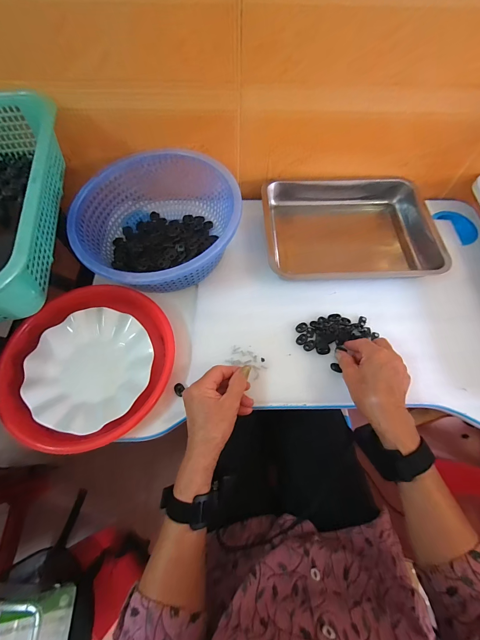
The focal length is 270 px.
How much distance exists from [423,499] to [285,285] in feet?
1.123

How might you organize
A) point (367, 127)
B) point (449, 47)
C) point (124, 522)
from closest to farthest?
point (449, 47), point (367, 127), point (124, 522)

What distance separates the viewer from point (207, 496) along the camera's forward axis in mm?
335

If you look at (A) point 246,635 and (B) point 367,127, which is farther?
(B) point 367,127

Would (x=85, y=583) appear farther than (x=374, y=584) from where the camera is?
Yes

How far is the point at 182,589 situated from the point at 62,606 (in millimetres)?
459

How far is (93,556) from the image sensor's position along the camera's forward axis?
0.669 metres

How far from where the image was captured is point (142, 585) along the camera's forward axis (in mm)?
305

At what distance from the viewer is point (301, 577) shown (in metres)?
0.337

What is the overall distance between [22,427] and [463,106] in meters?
0.858

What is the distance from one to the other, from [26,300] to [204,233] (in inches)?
12.23

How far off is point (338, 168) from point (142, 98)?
15.36 inches

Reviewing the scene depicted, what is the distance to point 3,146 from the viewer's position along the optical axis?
0.468 m

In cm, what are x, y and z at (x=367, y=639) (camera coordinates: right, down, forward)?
(12.3, 30.9, 26.6)

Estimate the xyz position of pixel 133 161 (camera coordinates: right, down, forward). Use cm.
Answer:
(-19.5, -29.0, 50.3)

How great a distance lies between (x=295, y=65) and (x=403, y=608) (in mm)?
737

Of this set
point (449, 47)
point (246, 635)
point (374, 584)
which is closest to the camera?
point (246, 635)

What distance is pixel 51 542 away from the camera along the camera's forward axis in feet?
2.873

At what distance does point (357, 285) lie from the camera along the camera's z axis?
1.596ft

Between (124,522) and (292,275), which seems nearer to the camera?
(292,275)

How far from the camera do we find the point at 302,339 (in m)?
0.451

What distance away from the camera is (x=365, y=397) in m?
0.351

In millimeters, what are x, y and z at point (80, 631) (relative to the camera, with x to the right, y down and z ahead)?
(-313, 610, 539)
